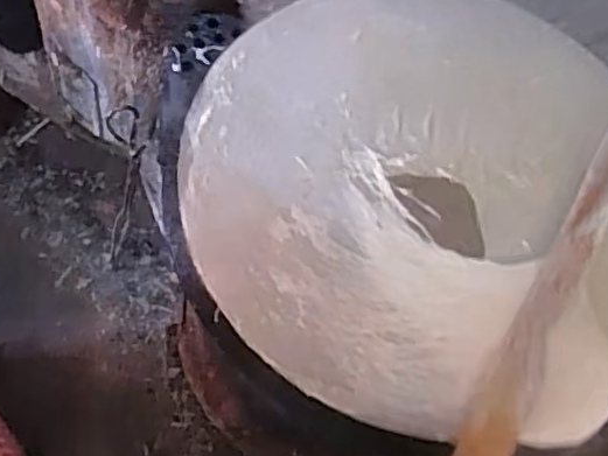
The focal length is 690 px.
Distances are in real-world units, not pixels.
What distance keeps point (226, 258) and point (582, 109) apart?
310mm

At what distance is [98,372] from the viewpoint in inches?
50.50

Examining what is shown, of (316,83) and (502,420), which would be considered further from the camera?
(316,83)

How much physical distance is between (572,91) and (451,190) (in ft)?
0.47

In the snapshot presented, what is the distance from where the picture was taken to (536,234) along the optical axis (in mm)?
539

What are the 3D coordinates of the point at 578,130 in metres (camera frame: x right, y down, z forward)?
(0.207, -0.077, 0.582)

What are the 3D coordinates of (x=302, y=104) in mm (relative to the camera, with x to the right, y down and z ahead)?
(-3, -99, 553)

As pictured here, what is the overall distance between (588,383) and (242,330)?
0.23m

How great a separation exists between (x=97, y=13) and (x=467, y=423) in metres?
0.58

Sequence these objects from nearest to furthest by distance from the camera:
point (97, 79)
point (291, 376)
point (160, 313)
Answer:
point (291, 376)
point (97, 79)
point (160, 313)

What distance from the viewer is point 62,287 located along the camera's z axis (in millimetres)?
1326

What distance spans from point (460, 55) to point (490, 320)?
22.6 centimetres

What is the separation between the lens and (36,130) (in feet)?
4.60

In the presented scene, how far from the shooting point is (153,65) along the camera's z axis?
2.789 ft

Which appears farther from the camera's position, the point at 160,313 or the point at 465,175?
the point at 160,313

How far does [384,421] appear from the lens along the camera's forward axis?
18.92 inches

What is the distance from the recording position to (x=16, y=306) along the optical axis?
130.1 centimetres

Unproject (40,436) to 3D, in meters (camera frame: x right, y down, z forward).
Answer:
(-0.488, 0.388, 1.222)

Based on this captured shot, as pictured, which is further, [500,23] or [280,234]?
[500,23]

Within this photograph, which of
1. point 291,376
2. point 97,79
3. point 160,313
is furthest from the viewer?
point 160,313

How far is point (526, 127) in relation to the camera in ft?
1.90

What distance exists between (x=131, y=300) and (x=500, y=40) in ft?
3.05

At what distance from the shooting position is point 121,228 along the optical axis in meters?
1.38
